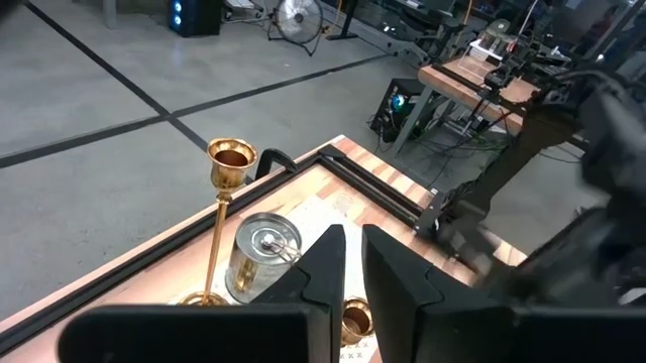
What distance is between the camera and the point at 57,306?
44.0cm

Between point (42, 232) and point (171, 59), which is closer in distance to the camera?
point (42, 232)

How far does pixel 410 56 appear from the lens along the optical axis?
5.050m

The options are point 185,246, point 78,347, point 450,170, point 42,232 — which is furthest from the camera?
point 450,170

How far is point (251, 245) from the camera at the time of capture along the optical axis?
1.202 ft

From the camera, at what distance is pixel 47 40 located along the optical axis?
2.529m

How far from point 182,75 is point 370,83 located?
2162 millimetres

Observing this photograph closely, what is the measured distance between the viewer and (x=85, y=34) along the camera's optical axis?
2.763 metres

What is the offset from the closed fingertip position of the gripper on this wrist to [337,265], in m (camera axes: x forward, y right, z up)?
(-0.035, -0.007, 0.000)

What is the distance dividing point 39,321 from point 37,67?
8.635ft

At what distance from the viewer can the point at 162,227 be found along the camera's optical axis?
5.257 ft

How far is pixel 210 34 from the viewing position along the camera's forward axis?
3.499 m

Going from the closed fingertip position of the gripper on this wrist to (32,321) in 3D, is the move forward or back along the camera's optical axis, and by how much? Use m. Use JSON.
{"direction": "forward", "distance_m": 0.310}

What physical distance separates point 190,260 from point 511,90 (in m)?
2.201

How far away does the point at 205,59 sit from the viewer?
10.067 feet

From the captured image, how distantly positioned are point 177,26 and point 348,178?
127.38 inches

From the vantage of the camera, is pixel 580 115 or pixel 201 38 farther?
pixel 201 38

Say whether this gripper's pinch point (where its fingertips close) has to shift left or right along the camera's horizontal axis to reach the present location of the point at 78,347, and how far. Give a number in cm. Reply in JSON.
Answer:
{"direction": "left", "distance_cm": 3.8}

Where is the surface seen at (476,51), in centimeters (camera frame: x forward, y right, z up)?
(224.3, 105.0, 91.9)

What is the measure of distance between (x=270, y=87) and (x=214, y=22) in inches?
42.18

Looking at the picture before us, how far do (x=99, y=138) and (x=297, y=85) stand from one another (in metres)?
1.867

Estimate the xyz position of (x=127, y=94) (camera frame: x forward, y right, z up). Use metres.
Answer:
(2.324, -1.416, 0.649)

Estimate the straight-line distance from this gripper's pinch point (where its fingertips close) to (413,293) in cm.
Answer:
4.8

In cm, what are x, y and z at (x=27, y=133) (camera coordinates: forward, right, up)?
(178.5, -164.2, 28.2)

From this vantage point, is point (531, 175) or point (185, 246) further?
point (531, 175)

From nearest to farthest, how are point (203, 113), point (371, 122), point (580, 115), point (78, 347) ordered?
point (78, 347) < point (580, 115) < point (203, 113) < point (371, 122)

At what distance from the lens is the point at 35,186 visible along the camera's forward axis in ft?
5.083
